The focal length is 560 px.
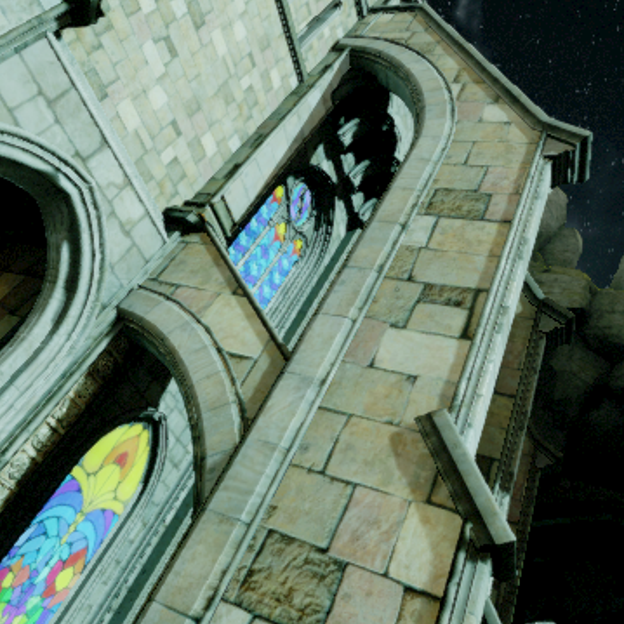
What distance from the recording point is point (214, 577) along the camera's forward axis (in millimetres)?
5188

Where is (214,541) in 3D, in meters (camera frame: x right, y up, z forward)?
(-0.87, -2.08, 5.39)

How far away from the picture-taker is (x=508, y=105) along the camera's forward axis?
930cm

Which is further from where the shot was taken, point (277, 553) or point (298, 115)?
point (298, 115)

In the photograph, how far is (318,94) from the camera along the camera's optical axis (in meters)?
11.9

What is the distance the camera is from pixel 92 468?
1205cm

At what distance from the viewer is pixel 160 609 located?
5.12 meters

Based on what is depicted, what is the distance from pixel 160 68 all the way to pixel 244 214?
9.17ft

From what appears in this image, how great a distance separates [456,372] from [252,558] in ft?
8.83

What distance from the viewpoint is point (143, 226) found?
848 cm

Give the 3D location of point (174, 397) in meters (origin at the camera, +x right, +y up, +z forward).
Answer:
(-2.41, -1.48, 10.38)

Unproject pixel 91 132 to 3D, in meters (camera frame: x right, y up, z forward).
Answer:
(-2.86, 2.37, 7.43)

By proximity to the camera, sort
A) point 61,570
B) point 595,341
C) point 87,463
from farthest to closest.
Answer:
point 595,341, point 87,463, point 61,570

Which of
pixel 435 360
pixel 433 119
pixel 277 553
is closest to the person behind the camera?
pixel 277 553

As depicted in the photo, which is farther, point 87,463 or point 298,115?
point 87,463

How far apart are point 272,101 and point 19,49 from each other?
566 cm

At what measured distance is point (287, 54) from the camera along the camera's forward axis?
1151cm

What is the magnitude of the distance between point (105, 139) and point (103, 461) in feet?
23.4

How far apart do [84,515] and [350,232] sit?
882 cm

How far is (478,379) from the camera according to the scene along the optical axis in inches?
233

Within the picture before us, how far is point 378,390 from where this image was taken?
6086mm

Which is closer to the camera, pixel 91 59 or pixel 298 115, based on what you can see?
pixel 91 59

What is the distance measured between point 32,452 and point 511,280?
6.29 metres
